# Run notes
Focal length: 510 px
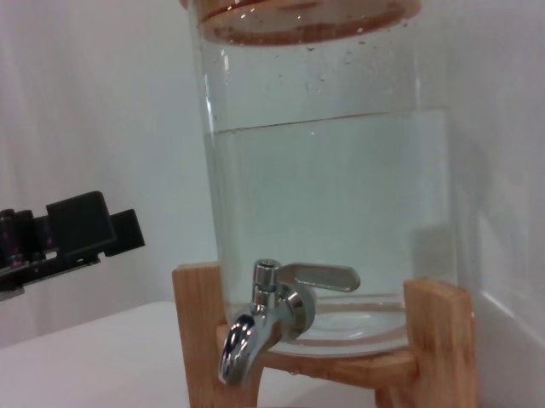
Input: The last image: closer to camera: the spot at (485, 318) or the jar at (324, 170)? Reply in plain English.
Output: The jar at (324, 170) is closer to the camera.
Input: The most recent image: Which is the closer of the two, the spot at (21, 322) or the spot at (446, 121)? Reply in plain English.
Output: That's the spot at (446, 121).
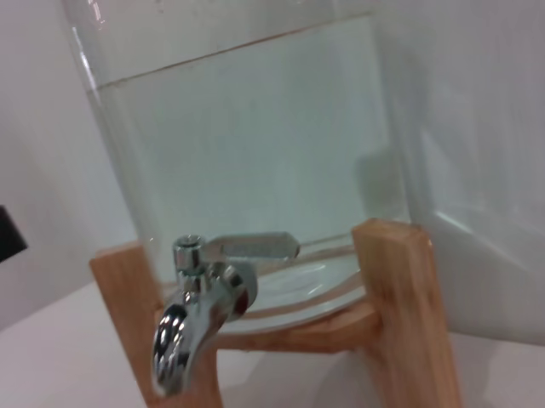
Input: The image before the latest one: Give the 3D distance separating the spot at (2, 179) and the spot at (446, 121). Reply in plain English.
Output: 43.3 in
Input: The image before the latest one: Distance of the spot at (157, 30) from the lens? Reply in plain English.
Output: It's about 26.8 in away.
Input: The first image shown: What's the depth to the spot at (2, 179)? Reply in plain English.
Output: I'd estimate 46.9 in.
